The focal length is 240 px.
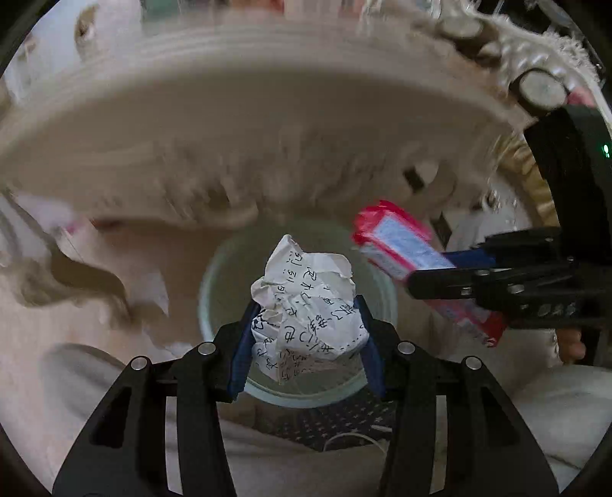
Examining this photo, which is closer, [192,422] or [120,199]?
[192,422]

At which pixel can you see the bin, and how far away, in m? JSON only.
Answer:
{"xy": [214, 268], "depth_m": 0.271}

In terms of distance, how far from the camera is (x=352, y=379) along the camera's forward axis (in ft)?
0.825

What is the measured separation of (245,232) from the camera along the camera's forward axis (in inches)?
11.63

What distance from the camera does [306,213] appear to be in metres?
0.322

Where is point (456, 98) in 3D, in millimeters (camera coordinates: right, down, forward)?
(130, -129, 140)

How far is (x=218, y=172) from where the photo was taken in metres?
0.180

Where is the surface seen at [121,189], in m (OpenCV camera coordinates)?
(-0.161, -0.053, 0.155)

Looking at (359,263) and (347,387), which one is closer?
(347,387)

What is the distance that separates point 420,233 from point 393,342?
0.235ft

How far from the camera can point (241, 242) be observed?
299 millimetres

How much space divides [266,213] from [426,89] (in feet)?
0.652

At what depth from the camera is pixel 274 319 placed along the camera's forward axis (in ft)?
0.292

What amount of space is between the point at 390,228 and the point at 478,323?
8.0cm

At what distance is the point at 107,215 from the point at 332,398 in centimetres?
31.6

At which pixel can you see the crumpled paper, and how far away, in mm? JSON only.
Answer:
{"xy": [306, 306], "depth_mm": 92}

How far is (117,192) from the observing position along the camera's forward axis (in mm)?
155

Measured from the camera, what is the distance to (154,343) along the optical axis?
40.8 centimetres

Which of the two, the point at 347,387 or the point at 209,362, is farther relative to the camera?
the point at 347,387
